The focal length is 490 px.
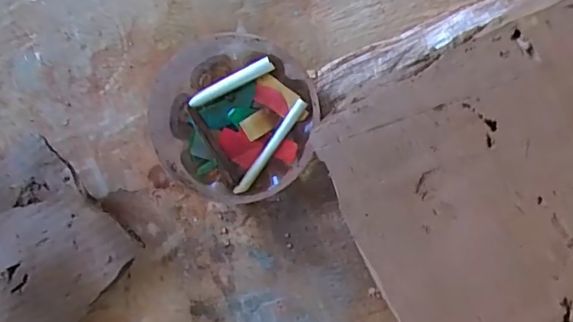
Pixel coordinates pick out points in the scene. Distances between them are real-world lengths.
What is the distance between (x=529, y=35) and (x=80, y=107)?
694 mm

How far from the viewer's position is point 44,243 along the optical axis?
731 millimetres

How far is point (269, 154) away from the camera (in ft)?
2.48

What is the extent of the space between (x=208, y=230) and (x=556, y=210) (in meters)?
0.57

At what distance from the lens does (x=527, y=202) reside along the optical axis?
0.32 m

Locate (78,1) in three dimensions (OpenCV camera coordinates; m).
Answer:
(-0.339, -0.260, 0.800)

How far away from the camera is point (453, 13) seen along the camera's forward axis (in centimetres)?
76.4

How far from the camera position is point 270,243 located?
79.0cm

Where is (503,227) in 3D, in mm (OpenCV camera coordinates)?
(142, 43, 322)

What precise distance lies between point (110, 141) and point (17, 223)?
18.4cm

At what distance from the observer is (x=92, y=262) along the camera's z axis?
73.9 cm

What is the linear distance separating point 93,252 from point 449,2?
666 millimetres

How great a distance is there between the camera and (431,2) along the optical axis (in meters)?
0.77

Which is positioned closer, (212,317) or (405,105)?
(405,105)

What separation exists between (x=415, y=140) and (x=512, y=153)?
0.06 meters

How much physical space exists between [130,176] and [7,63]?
285 millimetres

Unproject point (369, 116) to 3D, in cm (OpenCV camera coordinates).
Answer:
(5.7, -3.0, 33.9)

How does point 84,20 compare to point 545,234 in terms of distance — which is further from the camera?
point 84,20

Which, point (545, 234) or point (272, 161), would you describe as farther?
point (272, 161)

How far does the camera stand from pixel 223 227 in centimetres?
79.1

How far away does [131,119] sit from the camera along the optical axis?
0.81m
